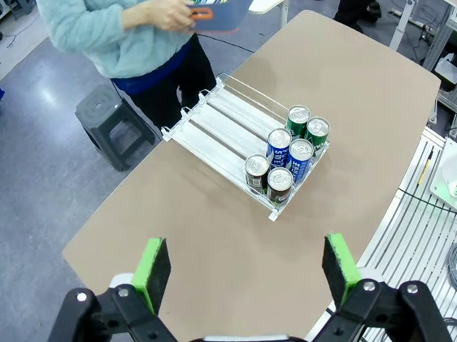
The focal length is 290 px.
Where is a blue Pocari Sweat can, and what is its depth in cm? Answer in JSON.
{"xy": [279, 140], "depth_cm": 61.6}
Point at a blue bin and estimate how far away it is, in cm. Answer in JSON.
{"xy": [224, 17], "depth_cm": 69.4}
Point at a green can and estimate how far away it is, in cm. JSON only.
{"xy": [319, 127], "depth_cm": 62.3}
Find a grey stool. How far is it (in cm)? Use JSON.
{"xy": [102, 110], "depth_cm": 145.9}
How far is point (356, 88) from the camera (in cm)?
85.4
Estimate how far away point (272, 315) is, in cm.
57.3
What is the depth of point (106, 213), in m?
0.70
